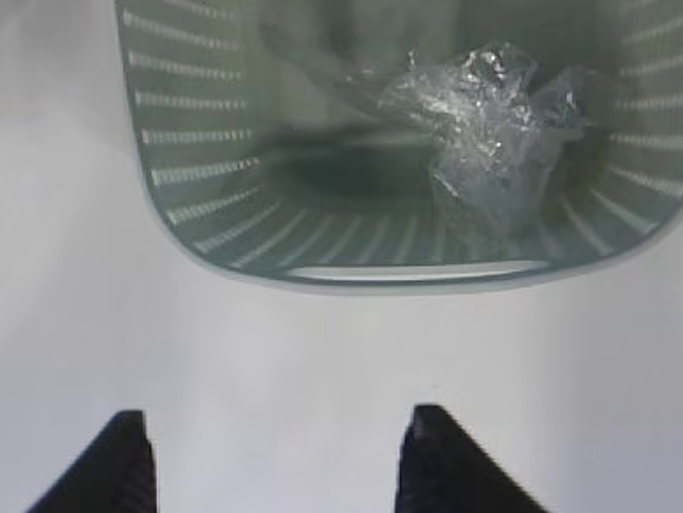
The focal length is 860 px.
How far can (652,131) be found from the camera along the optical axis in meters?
0.260

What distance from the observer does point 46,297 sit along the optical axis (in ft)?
1.124

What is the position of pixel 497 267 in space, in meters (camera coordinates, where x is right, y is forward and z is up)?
(0.041, 0.231, -0.003)

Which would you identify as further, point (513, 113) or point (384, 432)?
point (384, 432)

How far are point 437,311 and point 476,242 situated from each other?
7.2 centimetres

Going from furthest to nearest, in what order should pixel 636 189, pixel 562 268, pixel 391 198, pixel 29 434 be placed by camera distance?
pixel 29 434
pixel 391 198
pixel 636 189
pixel 562 268

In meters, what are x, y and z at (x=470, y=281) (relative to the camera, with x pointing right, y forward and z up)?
(0.033, 0.226, -0.006)

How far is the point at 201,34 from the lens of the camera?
0.289m

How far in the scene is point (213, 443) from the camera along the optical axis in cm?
33.6

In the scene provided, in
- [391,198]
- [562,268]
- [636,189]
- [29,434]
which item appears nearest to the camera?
[562,268]

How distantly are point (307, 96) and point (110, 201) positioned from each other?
89mm

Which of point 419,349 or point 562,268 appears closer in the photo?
point 562,268

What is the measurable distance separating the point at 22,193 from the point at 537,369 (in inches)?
8.28

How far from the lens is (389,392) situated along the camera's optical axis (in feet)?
1.058

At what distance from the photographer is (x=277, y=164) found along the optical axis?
0.318 metres

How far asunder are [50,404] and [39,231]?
71mm

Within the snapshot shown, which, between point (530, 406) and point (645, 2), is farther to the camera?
point (530, 406)

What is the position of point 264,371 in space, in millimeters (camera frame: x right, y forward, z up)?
(-29, 330, -44)

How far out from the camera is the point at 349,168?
1.039 ft

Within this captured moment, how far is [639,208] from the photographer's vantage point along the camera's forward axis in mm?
240

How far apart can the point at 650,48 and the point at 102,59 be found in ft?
0.641

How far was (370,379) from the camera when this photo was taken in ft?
1.061

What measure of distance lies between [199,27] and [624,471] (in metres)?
0.212
